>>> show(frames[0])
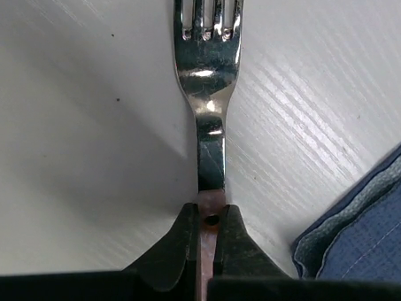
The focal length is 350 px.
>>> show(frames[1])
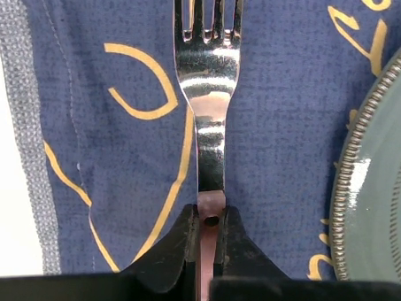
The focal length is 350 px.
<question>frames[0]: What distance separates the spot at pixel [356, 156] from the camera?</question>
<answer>Close to 15 centimeters.</answer>
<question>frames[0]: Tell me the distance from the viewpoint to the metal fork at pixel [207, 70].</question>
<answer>I'd estimate 12 centimeters.</answer>
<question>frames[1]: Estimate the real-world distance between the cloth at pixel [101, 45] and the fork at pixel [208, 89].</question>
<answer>They're about 6 centimeters apart.</answer>
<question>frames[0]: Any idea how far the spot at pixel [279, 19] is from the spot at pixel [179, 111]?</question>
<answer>Approximately 5 centimeters.</answer>
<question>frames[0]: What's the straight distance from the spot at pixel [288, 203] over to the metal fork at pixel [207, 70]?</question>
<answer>They're about 7 centimeters apart.</answer>
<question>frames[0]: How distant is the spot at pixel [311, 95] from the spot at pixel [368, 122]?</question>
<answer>approx 3 centimeters</answer>
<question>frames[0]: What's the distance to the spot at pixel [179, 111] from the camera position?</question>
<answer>Roughly 13 centimeters.</answer>
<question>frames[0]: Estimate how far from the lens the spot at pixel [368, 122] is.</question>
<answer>The spot at pixel [368, 122] sits about 15 centimeters away.</answer>
